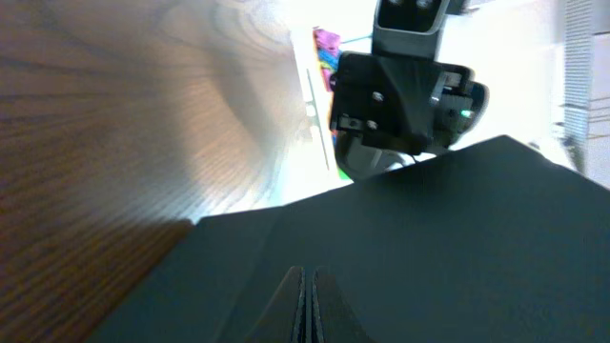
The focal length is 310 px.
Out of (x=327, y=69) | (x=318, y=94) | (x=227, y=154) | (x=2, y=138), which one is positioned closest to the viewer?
(x=2, y=138)

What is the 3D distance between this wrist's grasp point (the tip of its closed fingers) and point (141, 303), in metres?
0.142

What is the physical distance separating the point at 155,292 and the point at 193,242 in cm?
5.8

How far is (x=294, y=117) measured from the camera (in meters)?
0.745

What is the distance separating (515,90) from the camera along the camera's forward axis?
8.125 feet

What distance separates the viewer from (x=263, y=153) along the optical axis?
0.498 meters

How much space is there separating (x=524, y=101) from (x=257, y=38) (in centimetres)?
270.4

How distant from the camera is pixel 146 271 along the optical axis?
0.216 meters

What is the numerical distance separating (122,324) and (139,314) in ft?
0.039

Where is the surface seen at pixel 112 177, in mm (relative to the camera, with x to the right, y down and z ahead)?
(-129, 4, 203)

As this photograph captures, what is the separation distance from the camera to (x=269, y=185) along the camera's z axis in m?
0.500

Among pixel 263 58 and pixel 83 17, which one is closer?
pixel 83 17

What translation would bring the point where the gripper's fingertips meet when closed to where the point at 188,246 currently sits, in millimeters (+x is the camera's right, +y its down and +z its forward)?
(-93, 24, 147)

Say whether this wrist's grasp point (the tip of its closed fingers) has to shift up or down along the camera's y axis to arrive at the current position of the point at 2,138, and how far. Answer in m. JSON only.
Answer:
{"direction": "up", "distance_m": 0.050}

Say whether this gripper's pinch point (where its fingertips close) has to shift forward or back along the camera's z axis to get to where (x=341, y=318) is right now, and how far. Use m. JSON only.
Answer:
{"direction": "back", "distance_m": 0.034}

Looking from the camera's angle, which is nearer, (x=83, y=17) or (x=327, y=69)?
(x=83, y=17)

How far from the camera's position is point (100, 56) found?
20.9 cm

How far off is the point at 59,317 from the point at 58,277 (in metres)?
0.020

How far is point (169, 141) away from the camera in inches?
10.53

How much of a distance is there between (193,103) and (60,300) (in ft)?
0.686

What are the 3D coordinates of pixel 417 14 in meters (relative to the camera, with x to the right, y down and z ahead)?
(0.073, -0.104, 0.203)

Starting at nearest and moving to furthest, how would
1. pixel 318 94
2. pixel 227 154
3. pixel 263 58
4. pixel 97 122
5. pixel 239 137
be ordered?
pixel 97 122 < pixel 227 154 < pixel 239 137 < pixel 263 58 < pixel 318 94

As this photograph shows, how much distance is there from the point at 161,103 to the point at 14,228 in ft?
0.490

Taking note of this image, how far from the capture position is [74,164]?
0.178m

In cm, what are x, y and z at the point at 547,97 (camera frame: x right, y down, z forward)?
(193.1, -60.1, 246.4)

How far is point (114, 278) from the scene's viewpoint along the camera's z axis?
0.191 m

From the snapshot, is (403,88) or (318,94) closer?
(403,88)
